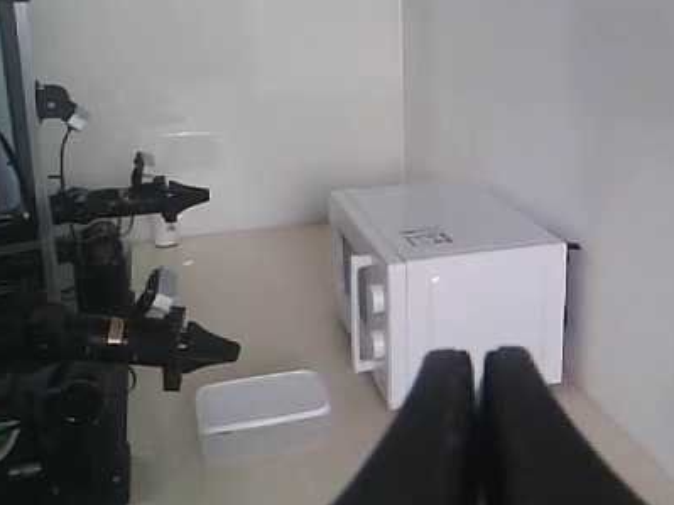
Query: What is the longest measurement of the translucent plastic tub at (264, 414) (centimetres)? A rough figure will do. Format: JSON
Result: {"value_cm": 18}
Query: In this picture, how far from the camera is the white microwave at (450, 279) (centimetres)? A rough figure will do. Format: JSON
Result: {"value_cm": 124}
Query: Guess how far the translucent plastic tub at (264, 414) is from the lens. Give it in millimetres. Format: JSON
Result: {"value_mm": 1167}
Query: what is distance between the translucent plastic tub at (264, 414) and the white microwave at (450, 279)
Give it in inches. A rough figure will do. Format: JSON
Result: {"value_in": 13}
